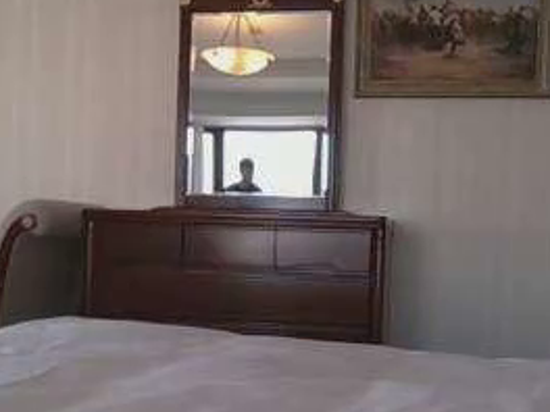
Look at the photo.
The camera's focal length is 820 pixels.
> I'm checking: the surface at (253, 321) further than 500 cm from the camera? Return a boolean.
False
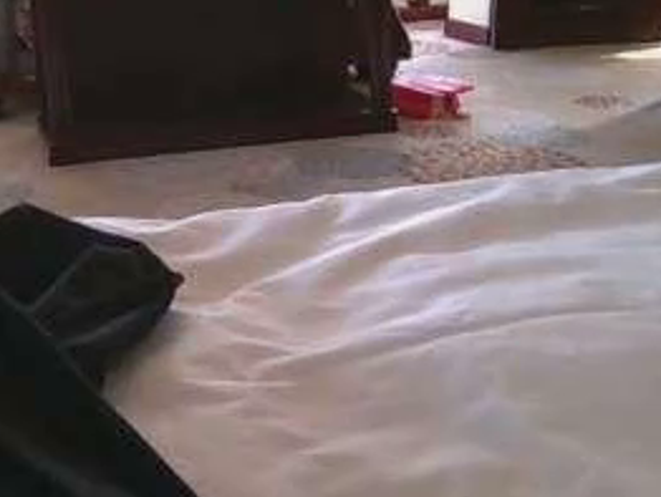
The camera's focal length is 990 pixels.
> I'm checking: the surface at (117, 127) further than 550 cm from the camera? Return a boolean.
False
